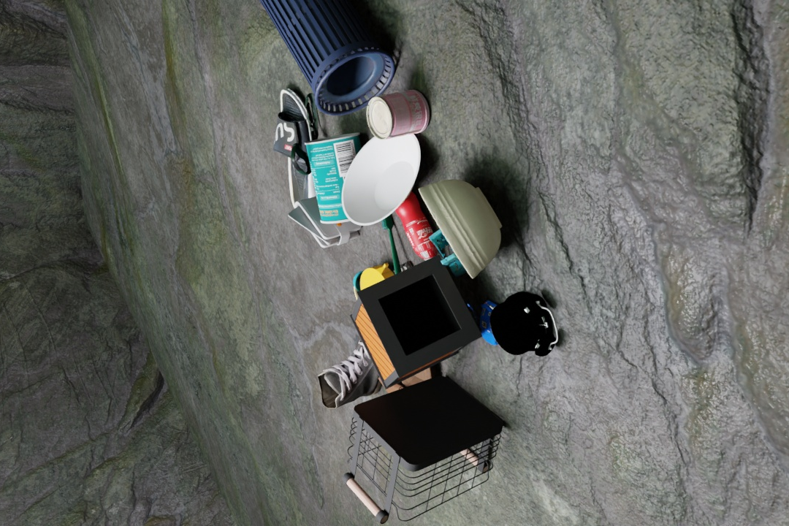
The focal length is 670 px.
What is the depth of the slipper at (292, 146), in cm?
137.1
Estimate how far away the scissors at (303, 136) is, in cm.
123.4
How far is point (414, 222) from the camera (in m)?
1.087
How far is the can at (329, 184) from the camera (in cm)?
120.4
